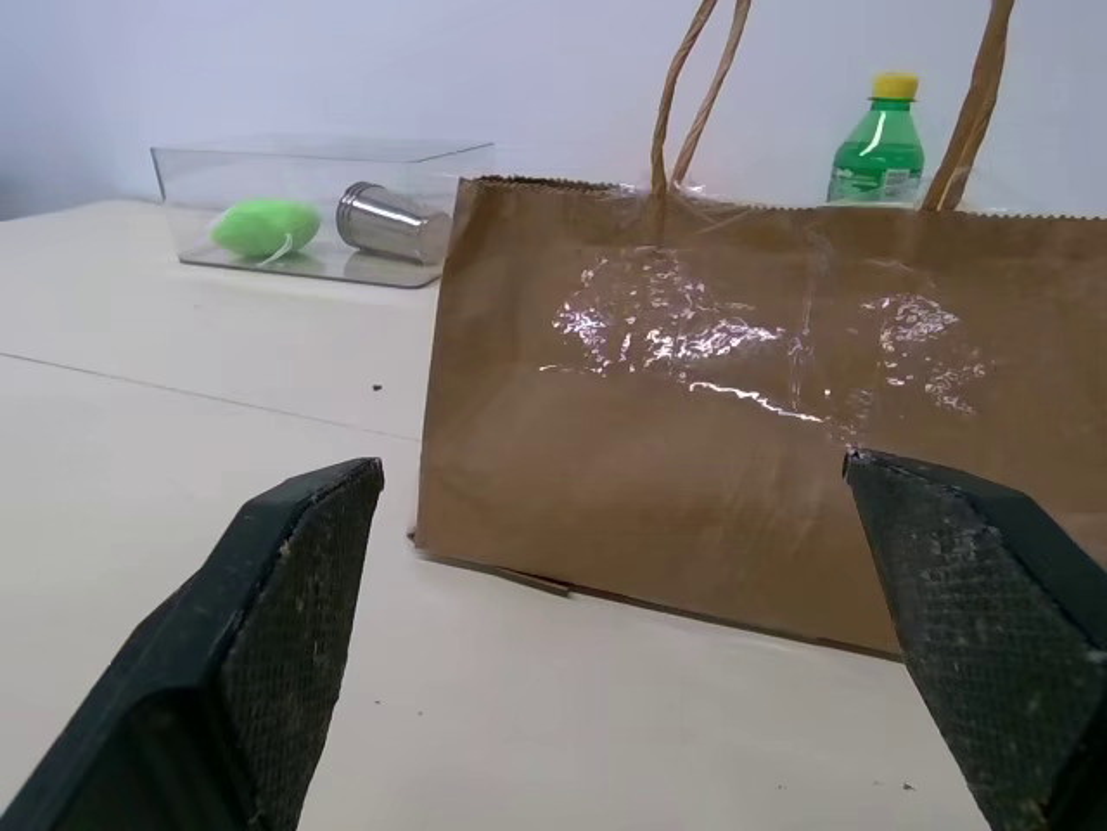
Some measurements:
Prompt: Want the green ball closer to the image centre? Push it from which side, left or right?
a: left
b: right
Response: a

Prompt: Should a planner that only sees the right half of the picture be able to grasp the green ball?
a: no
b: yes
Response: a

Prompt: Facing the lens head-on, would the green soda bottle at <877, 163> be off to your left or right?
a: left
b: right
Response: a

